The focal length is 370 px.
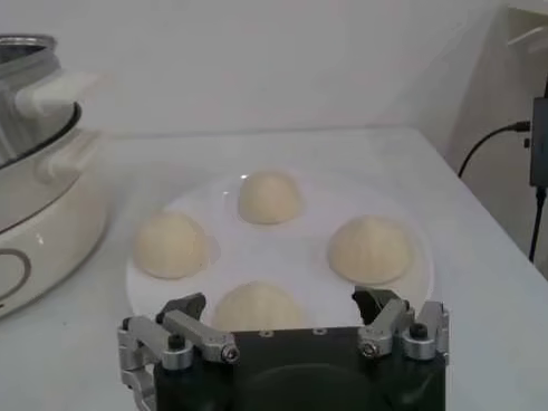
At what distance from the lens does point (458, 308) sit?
34.8cm

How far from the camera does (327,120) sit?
2.352 feet

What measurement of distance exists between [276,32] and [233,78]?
0.11 meters

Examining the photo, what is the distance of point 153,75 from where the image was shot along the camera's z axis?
652mm

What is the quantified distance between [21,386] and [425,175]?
551 mm

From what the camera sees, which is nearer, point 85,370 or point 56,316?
point 85,370

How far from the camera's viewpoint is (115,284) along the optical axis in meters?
0.38

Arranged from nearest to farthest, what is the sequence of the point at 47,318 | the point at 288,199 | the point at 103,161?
the point at 47,318 < the point at 288,199 < the point at 103,161

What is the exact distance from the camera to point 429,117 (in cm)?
72.1

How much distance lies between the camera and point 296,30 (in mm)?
622

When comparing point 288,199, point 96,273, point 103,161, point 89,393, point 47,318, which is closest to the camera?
point 89,393

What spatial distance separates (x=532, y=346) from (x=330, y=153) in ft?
1.32

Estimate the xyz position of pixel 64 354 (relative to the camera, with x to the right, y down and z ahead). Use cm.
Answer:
(-18.4, 13.0, 31.1)

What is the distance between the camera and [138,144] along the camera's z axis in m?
0.69

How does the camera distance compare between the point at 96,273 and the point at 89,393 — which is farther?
the point at 96,273

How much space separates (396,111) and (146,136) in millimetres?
488

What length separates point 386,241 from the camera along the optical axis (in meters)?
0.38

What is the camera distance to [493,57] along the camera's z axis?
25.88 inches

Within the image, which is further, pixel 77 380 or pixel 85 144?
pixel 85 144

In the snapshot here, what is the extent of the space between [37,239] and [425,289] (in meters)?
0.38

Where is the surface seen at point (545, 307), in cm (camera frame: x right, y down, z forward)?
(25.4, 9.6, 34.9)

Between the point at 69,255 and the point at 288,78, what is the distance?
46.5 cm

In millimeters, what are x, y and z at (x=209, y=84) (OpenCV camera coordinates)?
(-118, -219, 666)
